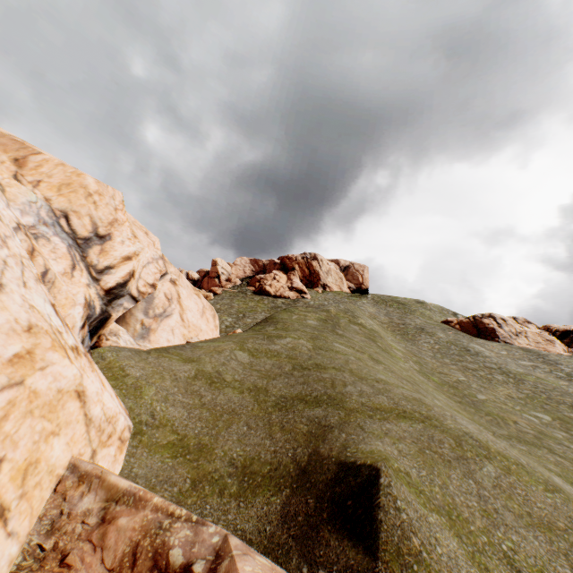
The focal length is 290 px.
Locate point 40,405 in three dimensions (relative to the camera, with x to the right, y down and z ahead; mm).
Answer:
(-4182, 2019, 4875)

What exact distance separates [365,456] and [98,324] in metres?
10.2

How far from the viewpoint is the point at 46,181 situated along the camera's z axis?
10.5 metres

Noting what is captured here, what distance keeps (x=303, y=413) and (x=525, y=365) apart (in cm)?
3612

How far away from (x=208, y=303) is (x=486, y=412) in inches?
831

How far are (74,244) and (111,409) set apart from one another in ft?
21.3

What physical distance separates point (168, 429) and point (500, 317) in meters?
59.7

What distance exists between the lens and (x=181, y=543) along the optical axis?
4332mm

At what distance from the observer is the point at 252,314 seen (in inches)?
1908

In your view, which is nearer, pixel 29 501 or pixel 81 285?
pixel 29 501

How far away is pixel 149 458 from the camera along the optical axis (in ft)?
24.2

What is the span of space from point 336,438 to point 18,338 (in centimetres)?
734

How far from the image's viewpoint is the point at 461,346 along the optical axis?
35562 mm

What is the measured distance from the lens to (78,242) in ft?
34.9

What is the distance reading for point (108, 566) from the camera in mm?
4059

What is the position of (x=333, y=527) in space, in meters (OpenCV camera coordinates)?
(0.84, 4.33, 5.14)

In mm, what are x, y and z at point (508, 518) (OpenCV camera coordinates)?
(4672, 4878, 6016)

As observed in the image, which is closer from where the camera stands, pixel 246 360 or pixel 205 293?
pixel 246 360

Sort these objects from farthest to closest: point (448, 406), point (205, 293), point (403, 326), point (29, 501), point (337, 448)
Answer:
point (205, 293) > point (403, 326) > point (448, 406) > point (337, 448) > point (29, 501)

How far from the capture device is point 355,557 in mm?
4562

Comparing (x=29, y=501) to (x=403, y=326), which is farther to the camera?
(x=403, y=326)

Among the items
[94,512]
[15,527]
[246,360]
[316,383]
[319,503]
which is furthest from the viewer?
[246,360]

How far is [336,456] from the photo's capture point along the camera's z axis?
6.95 metres
